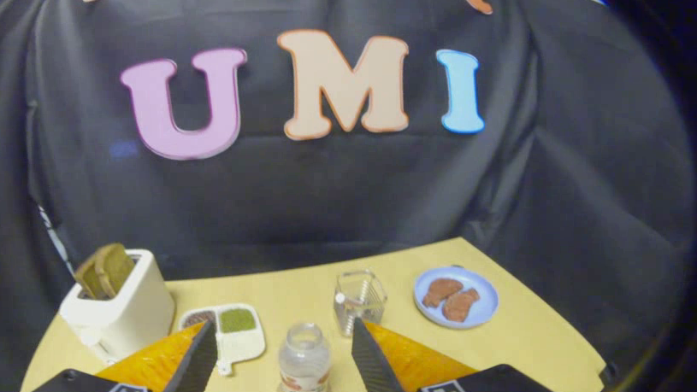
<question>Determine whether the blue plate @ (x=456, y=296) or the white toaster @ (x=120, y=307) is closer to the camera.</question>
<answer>The white toaster sits closer.</answer>
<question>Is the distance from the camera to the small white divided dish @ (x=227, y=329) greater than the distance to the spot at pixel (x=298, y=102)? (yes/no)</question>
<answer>No.</answer>
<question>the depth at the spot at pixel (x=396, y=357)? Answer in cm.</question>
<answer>Roughly 10.0 centimetres from the viewpoint.</answer>
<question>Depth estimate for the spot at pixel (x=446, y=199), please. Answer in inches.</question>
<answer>It's roughly 33.8 inches from the lens.</answer>
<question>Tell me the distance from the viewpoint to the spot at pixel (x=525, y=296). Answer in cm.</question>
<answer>Roughly 54.5 centimetres from the viewpoint.</answer>
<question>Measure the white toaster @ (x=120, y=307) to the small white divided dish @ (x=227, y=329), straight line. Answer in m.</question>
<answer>About 0.202 metres, straight-line.</answer>
